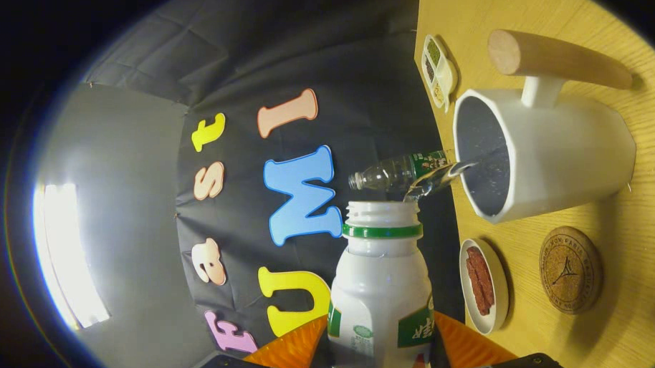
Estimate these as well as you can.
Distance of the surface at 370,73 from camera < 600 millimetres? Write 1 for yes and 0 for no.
0
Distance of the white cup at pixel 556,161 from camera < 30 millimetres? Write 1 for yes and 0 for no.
0
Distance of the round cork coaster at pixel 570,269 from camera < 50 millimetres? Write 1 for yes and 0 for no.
0
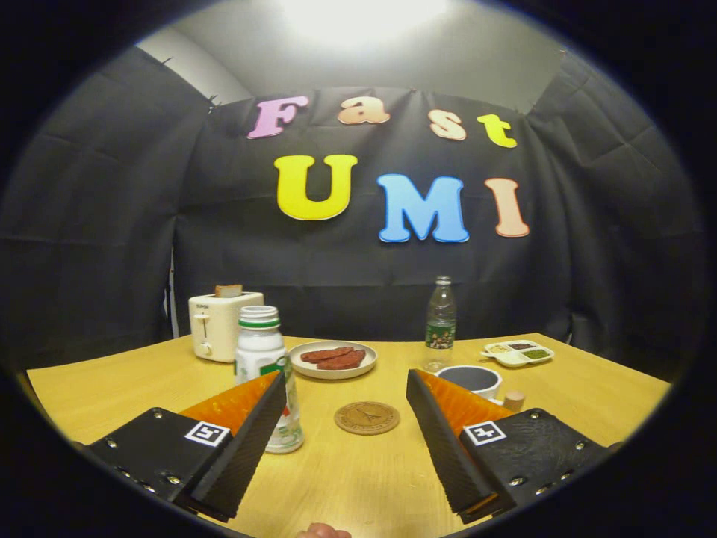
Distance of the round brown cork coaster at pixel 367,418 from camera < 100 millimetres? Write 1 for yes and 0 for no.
0
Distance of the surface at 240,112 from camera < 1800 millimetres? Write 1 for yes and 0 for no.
1
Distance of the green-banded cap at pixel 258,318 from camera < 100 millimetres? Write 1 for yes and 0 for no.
0
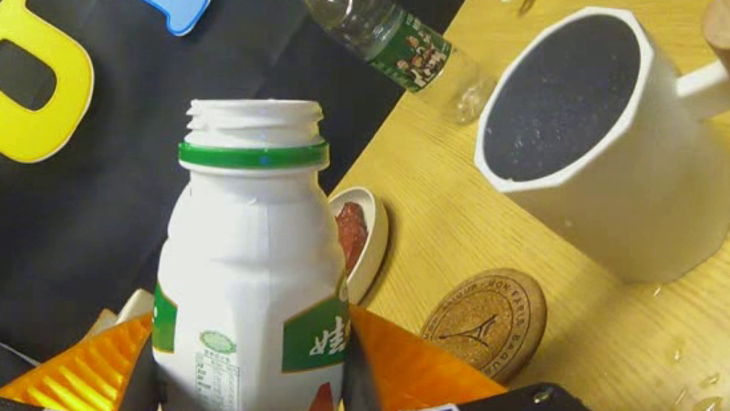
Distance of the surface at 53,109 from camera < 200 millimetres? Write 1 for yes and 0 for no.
0
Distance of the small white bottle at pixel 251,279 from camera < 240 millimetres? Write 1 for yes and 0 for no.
1
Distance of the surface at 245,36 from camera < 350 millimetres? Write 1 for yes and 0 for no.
0
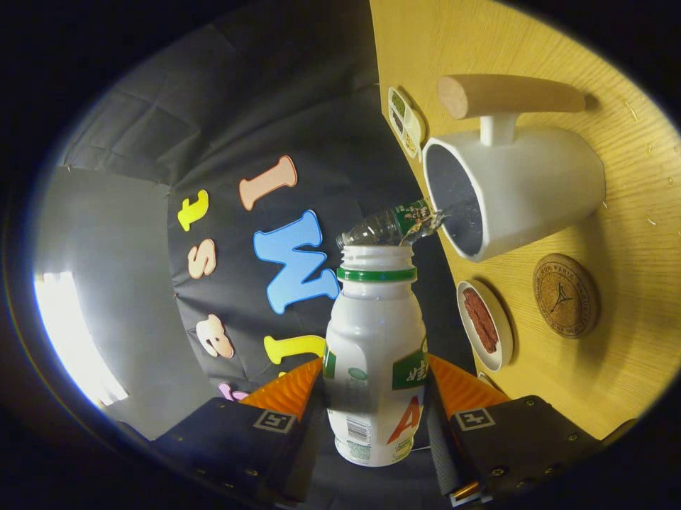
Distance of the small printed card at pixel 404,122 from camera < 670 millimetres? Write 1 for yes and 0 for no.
1
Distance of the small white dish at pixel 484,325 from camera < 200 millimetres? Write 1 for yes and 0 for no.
0
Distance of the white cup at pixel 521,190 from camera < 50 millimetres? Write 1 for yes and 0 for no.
0
